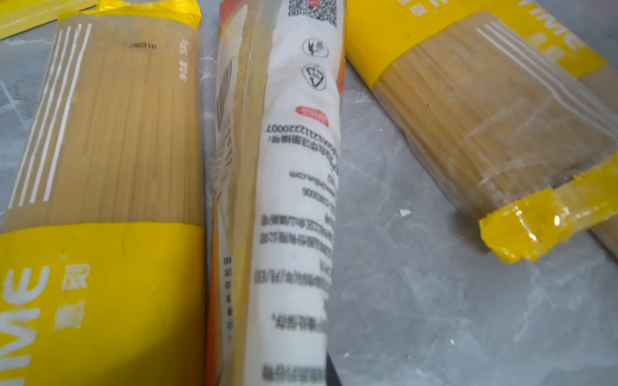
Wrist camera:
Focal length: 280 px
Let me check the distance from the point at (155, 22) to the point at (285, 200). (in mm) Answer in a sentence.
It comes to 162 mm.
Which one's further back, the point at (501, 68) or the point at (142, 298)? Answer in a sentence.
That's the point at (501, 68).
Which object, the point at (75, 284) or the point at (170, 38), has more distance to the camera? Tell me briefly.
Farther: the point at (170, 38)
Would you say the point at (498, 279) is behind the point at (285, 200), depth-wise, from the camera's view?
yes
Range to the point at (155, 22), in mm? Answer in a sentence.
That's 162 mm.
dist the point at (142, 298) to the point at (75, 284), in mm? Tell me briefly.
About 25 mm.
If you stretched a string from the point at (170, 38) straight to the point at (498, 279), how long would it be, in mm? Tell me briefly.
Around 221 mm.
